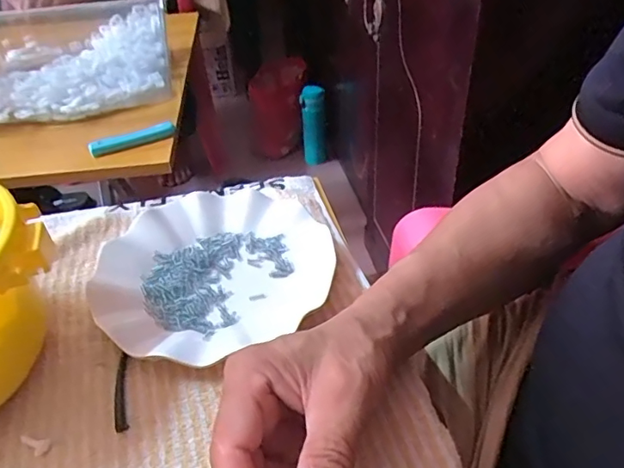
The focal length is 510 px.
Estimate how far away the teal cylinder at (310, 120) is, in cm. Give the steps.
Opposite edges: (312, 85), (313, 165)
True size ~ 23.3 cm
Size in the image = sqrt((313 - 312)**2 + (165 - 85)**2) = 80 px
Depth = focal length * true size / size in the image = 510 * 23.3 / 80 = 148.5 cm
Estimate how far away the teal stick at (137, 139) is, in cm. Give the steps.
Opposite edges: (88, 150), (175, 128)
True size ~ 10.6 cm
Size in the image = sqrt((175 - 88)**2 + (150 - 128)**2) = 90 px
Depth = focal length * true size / size in the image = 510 * 10.6 / 90 = 60.1 cm
